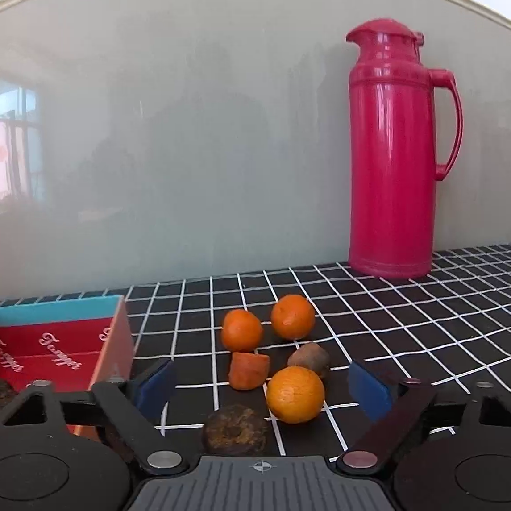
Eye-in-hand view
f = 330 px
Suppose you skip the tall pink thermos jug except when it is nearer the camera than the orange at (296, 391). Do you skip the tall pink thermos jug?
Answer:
Yes.
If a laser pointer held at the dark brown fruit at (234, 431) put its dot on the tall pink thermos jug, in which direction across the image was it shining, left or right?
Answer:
Right.
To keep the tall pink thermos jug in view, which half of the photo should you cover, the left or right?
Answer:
Left.
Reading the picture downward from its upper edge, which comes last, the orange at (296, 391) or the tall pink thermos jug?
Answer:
The orange.
